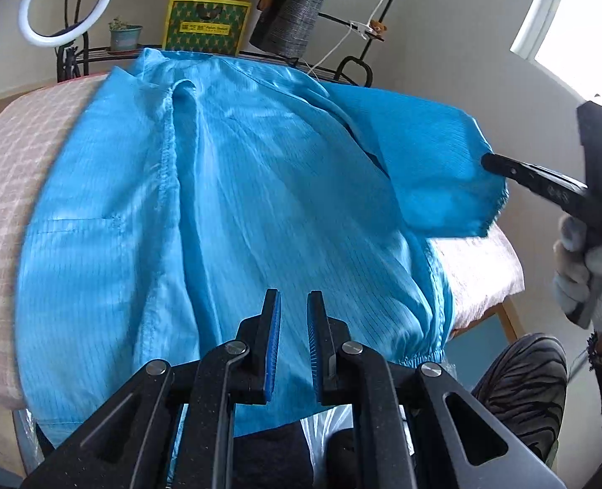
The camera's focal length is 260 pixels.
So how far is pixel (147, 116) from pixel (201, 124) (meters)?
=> The distance is about 0.091 meters.
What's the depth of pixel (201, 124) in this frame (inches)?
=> 11.9 inches from the camera.
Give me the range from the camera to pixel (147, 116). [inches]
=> About 11.4 inches from the camera.
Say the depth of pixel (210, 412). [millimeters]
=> Maybe 50 millimeters.
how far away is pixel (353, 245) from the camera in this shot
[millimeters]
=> I'd say 270 millimeters.
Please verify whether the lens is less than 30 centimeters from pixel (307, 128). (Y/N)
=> N
